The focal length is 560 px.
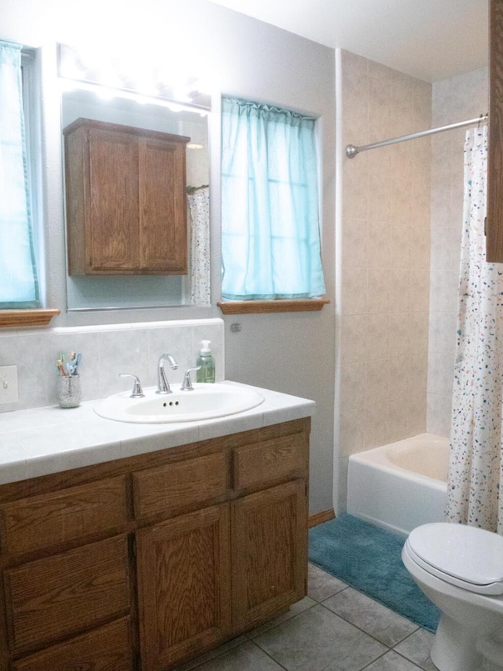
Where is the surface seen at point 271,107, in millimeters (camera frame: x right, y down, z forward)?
(90, -1046, 2543)

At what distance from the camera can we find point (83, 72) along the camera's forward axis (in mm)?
1964

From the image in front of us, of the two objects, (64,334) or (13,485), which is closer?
(13,485)

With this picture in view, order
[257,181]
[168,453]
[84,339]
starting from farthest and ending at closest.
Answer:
[257,181] > [84,339] > [168,453]

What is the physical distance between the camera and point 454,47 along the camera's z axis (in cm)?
276

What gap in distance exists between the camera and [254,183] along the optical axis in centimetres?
251

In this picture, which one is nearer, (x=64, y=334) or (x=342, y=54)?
(x=64, y=334)

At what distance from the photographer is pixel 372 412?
310 centimetres

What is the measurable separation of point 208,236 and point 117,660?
1.56 meters

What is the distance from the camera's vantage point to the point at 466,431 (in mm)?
2553

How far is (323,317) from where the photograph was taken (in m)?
2.82

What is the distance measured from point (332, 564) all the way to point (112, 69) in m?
2.23

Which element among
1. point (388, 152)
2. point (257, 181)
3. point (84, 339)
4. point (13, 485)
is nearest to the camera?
point (13, 485)

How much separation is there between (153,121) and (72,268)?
2.20 feet

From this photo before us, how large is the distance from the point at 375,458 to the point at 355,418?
0.23 metres

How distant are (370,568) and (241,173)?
184 cm

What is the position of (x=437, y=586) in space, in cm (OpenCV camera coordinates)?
(58, 78, 174)

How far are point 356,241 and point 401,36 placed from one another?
98 centimetres

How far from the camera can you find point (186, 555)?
1743 mm

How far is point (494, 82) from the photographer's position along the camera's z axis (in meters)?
0.84

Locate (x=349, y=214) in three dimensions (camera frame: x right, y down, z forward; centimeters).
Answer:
(51, -62, 287)

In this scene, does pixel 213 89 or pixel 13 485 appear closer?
pixel 13 485

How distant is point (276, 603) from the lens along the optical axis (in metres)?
2.01
